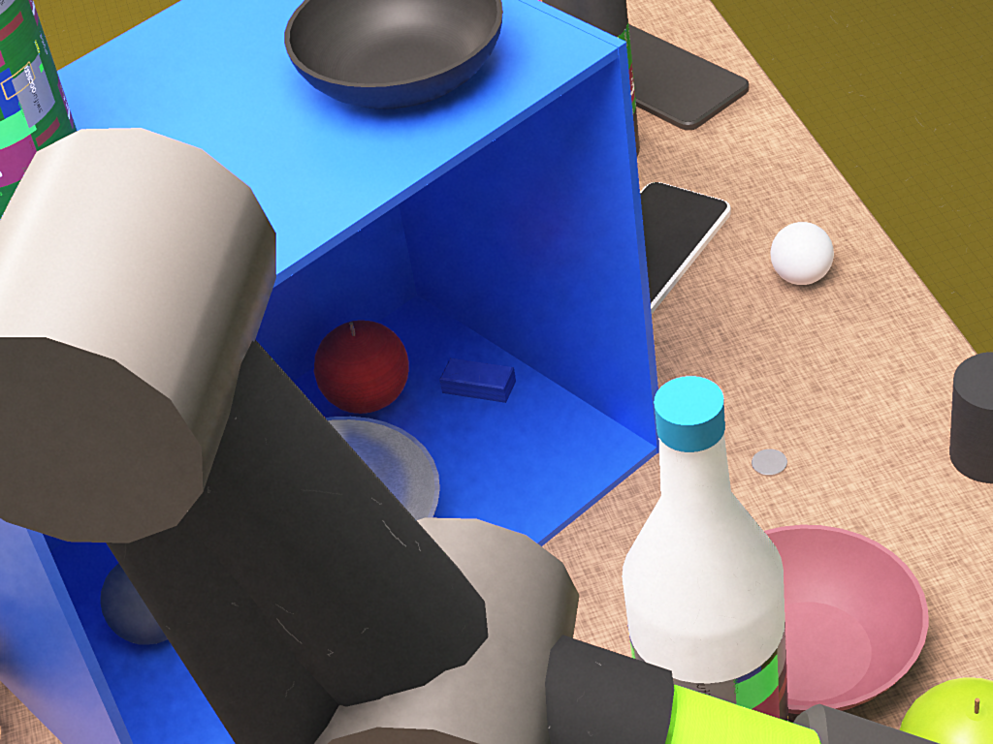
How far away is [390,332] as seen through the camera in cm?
126.0

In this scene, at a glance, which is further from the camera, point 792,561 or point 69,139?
point 792,561

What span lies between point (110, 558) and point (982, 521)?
539mm

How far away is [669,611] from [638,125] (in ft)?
2.192

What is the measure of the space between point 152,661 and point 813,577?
394 mm

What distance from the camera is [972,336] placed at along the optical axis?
7.537ft

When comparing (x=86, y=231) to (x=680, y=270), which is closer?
(x=86, y=231)

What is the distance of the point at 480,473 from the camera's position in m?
1.225

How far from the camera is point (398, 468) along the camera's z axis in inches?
47.66

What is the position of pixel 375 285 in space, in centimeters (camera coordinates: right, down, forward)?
(-8.3, -6.0, 132.4)

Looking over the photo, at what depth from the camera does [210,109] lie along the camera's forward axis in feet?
3.344

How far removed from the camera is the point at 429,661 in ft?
1.974

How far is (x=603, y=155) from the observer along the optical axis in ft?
3.548

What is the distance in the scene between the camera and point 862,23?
109.93 inches

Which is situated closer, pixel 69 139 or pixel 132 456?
pixel 132 456

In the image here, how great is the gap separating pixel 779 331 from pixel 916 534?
199mm

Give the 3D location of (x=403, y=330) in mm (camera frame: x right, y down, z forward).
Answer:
(-64, -29, 1333)
